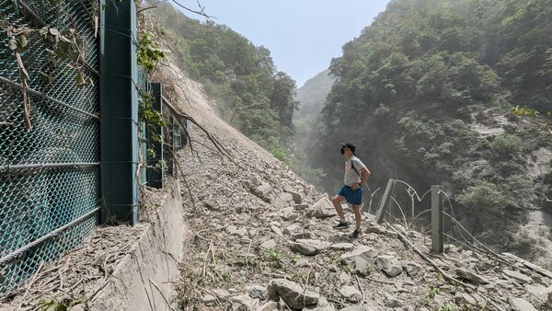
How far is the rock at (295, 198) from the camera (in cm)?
607.8
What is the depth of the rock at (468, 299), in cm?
270.0
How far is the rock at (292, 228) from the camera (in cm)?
423.4
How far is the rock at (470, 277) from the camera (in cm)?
306.1
